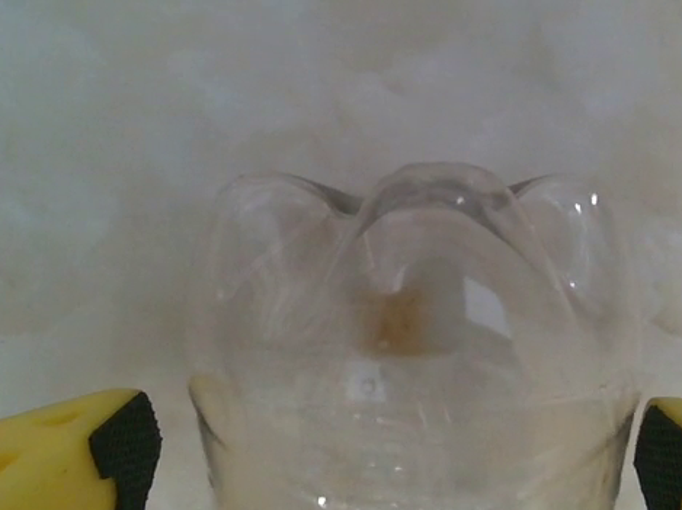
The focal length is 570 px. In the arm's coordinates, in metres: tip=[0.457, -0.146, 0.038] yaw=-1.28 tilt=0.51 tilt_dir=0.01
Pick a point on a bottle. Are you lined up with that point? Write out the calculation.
Bottle: at (412, 387)
Where the gripper would land: (382, 393)
Error right in the picture ≈ 0.006 m
Error up in the picture ≈ 0.001 m
Picture right, in the arm's axes = (cos(yaw), sin(yaw)) = (cos(-1.28), sin(-1.28)) = (0.287, -0.958)
Picture up, in the arm's axes = (-sin(yaw), cos(yaw)) = (0.958, 0.287)
Move = error right × picture right + error up × picture up = 0.006 × (0.287, -0.958) + 0.001 × (0.958, 0.287) = (0.003, -0.005) m
Target = tip + move = (0.457, -0.146) + (0.003, -0.005) = (0.460, -0.151) m
Distance to move = √(0.003² + (-0.005)²) = 0.006 m
Lined up (within 0.02 m)? 0.006 < 0.02, so yes
